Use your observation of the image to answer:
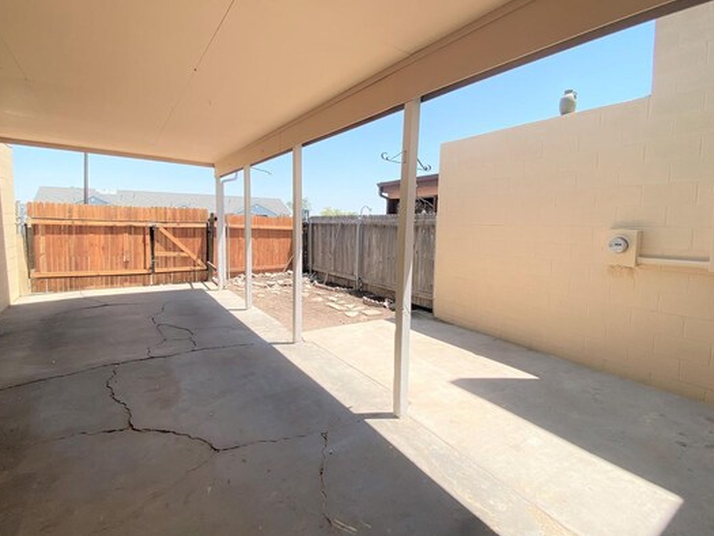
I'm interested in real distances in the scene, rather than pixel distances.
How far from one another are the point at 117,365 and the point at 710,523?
452 cm

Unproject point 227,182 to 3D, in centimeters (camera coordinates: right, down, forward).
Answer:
(-272, -181, 738)

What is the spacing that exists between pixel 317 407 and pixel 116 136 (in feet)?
16.1

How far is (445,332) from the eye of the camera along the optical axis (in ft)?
16.4

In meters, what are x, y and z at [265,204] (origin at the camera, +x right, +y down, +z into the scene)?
(-7.68, -5.40, 29.68)

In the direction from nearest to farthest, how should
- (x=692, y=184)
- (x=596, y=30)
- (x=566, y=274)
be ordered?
(x=596, y=30) < (x=692, y=184) < (x=566, y=274)

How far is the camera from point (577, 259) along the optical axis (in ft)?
13.0

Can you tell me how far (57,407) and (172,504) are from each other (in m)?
1.62

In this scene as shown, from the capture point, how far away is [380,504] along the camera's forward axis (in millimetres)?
1946

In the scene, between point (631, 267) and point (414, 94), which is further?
point (631, 267)

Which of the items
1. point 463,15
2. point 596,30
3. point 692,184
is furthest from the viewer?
point 692,184

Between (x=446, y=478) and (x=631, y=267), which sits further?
(x=631, y=267)

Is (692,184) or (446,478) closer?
(446,478)

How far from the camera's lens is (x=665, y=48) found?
10.5 feet

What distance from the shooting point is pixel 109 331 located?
15.4 ft

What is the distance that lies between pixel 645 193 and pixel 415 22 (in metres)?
2.87

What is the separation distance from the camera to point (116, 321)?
512 centimetres

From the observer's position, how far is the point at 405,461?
2300 millimetres

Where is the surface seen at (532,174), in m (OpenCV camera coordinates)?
(2.13, -1.14, 4.31)

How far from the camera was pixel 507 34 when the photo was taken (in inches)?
73.0

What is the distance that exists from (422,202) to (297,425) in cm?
643

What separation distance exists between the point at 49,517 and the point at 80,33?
281cm

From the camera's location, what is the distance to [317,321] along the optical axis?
5.50 meters
